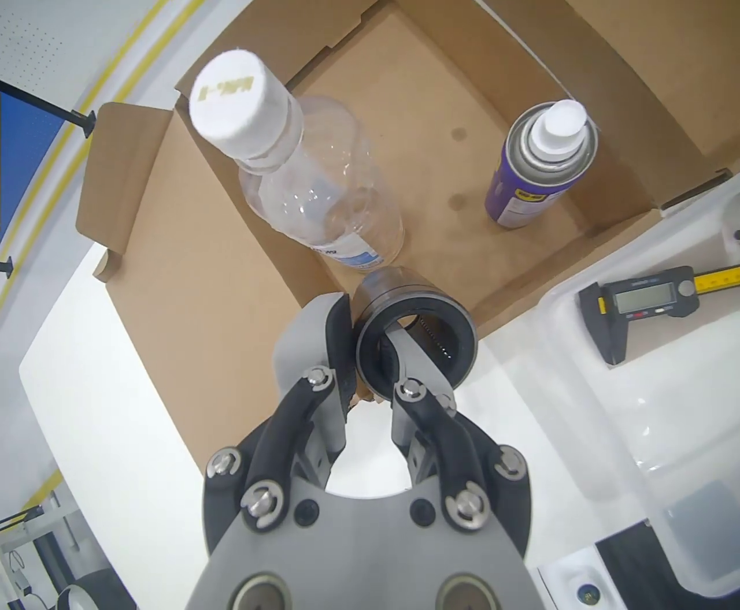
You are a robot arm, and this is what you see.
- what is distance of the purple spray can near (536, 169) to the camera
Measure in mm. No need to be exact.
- Around 131 mm.
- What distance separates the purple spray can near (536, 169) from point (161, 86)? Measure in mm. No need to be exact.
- Around 2106 mm.
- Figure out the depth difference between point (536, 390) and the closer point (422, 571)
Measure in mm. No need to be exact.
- Around 175 mm.
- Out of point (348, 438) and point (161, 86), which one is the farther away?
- Point (161, 86).
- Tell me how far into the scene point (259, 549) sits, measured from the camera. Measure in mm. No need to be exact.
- Around 53 mm.
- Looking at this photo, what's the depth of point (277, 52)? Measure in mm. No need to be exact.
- Around 234 mm.
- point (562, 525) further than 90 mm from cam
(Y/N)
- Y.
